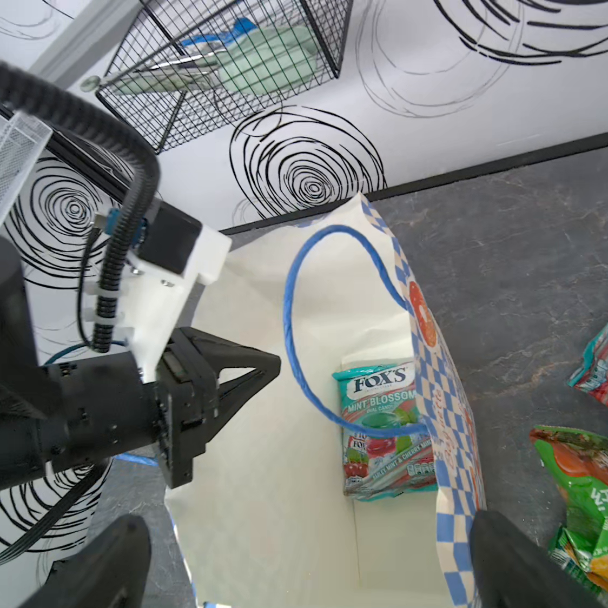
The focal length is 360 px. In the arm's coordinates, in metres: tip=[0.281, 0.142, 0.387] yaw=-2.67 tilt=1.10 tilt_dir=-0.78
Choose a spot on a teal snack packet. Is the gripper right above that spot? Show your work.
Teal snack packet: at (389, 467)
Where the gripper would land: (494, 547)
Error right in the picture ≈ -0.092 m
Error up in the picture ≈ 0.079 m
Picture right, in the arm's axes = (cos(yaw), sin(yaw)) = (cos(-2.67), sin(-2.67)) = (-0.891, -0.454)
Picture up, in the arm's axes = (-sin(yaw), cos(yaw)) = (0.454, -0.891)
Move = error right × picture right + error up × picture up = -0.092 × (-0.891, -0.454) + 0.079 × (0.454, -0.891) = (0.118, -0.029) m
Goal = tip + move = (0.281, 0.142) + (0.118, -0.029) = (0.399, 0.113) m
Length of the move = √(0.118² + (-0.029)²) = 0.122 m
Lined up (within 0.02 m)? 0.122 ≥ 0.02, so no
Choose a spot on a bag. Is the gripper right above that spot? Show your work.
Bag: at (357, 571)
Where the gripper would land: (494, 547)
Error right in the picture ≈ -0.152 m
Error up in the picture ≈ -0.020 m
Picture right, in the arm's axes = (cos(yaw), sin(yaw)) = (cos(-2.67), sin(-2.67)) = (-0.891, -0.454)
Picture up, in the arm's axes = (-sin(yaw), cos(yaw)) = (0.454, -0.891)
Move = error right × picture right + error up × picture up = -0.152 × (-0.891, -0.454) + (-0.020) × (0.454, -0.891) = (0.126, 0.087) m
Goal = tip + move = (0.281, 0.142) + (0.126, 0.087) = (0.407, 0.229) m
Length of the move = √(0.126² + 0.087²) = 0.153 m
Lined up (within 0.02 m)? 0.153 ≥ 0.02, so no
